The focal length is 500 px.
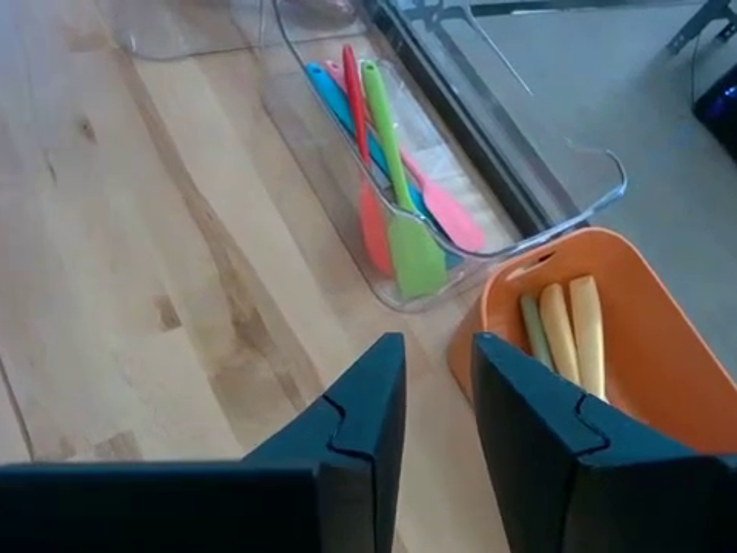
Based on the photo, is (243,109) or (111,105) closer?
(111,105)

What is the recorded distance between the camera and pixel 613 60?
2.319 m

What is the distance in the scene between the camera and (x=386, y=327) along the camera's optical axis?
0.340 meters

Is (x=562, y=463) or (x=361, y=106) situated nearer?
(x=562, y=463)

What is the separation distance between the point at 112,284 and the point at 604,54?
2630mm

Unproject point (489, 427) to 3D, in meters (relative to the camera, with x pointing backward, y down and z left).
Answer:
(-0.092, 0.028, -0.023)

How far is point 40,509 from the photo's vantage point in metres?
0.035

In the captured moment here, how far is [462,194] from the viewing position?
0.415m

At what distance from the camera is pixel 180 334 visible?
0.298 metres

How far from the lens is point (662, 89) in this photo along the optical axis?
233.9 centimetres

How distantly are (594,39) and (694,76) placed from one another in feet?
2.063

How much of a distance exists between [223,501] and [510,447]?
0.059m

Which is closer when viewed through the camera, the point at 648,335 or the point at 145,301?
the point at 145,301

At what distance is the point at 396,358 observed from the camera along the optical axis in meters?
0.089

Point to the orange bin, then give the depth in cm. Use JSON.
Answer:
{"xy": [694, 383], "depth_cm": 31.9}

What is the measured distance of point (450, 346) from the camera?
13.46 inches

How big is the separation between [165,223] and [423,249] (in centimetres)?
17.5

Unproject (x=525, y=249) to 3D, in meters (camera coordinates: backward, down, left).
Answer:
(-0.308, -0.017, -0.099)
